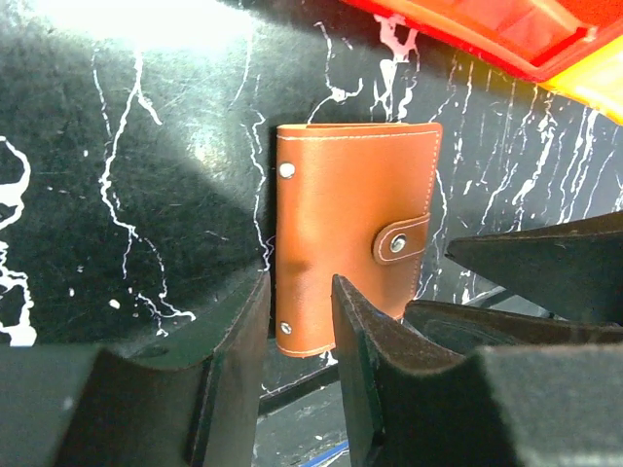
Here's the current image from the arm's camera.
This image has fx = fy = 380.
Which lies at the greater depth: the spot at (166, 275) or the spot at (216, 411)?
the spot at (166, 275)
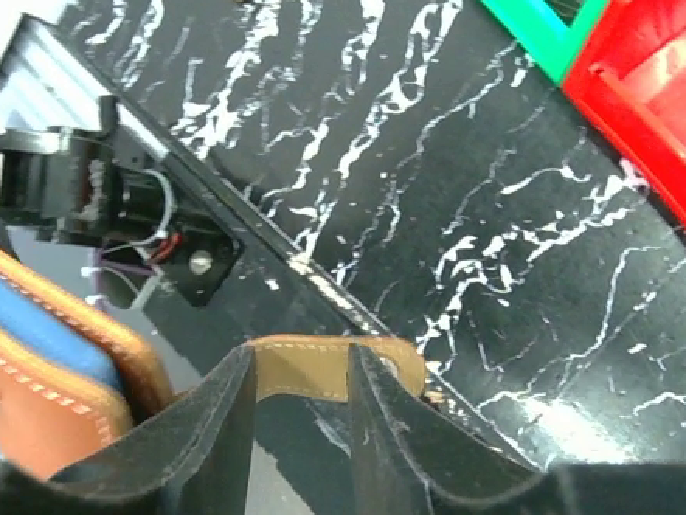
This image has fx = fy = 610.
Which lies at the greater depth: the spot at (545, 326) or the spot at (308, 44)?
the spot at (308, 44)
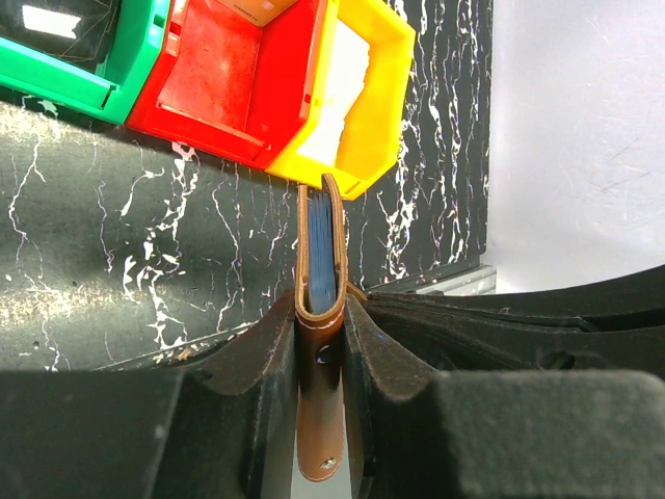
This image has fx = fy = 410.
Which lies at the greater depth: the spot at (375, 250) or the spot at (30, 148)?
the spot at (375, 250)
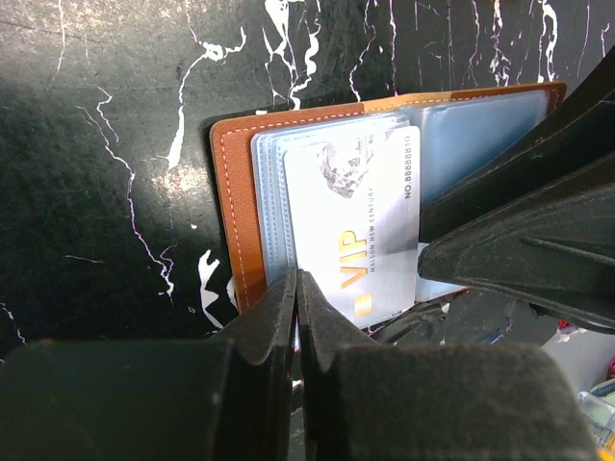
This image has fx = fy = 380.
Which lies at the greater depth: the spot at (77, 384) or the spot at (553, 346)?
the spot at (553, 346)
